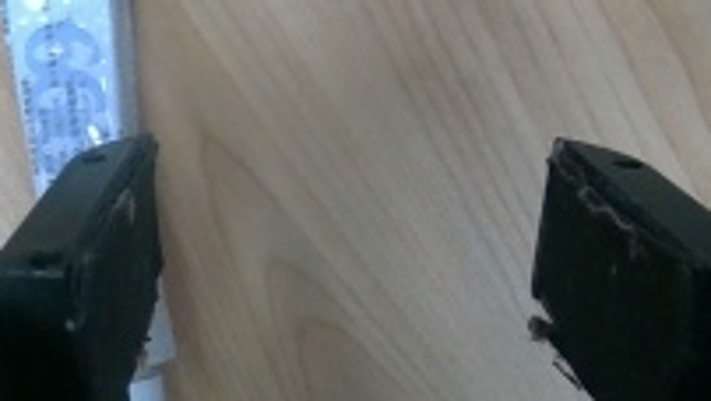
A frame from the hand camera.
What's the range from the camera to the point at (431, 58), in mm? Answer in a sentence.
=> It's 181 mm away.
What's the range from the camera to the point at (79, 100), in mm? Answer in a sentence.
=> It's 146 mm away.
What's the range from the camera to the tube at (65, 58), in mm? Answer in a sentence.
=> It's 147 mm away.
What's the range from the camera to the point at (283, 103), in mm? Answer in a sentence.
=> It's 171 mm away.
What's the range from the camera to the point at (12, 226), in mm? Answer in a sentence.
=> It's 155 mm away.
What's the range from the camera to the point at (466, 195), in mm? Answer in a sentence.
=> It's 182 mm away.
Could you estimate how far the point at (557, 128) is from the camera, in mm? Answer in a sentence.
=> That's 188 mm.
